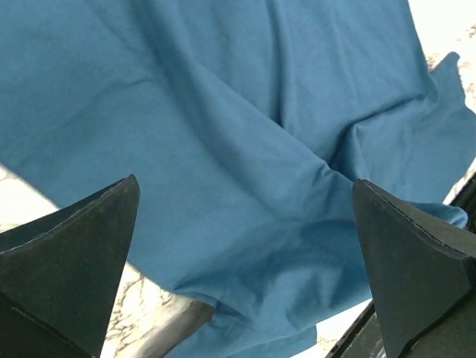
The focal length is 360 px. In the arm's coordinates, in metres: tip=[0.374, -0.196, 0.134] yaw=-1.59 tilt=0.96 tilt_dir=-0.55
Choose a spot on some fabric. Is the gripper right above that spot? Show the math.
Fabric: pixel (232, 61)
Where the gripper would land: (152, 158)
Error right in the image ≈ 0.060 m
Error up in the image ≈ 0.067 m
Image right, in the arm's axes = (cos(yaw), sin(yaw)) = (cos(-1.59), sin(-1.59)) = (-0.019, -1.000)
Image up, in the arm's axes = (-sin(yaw), cos(yaw)) = (1.000, -0.019)
Move = error right × image right + error up × image up = 0.060 × (-0.019, -1.000) + 0.067 × (1.000, -0.019) = (0.066, -0.061) m
Goal = tip + move = (0.374, -0.196) + (0.066, -0.061) = (0.440, -0.257) m
Distance to move = √(0.066² + (-0.061)²) = 0.090 m
Lined up (within 0.02 m)? 0.090 ≥ 0.02, so no
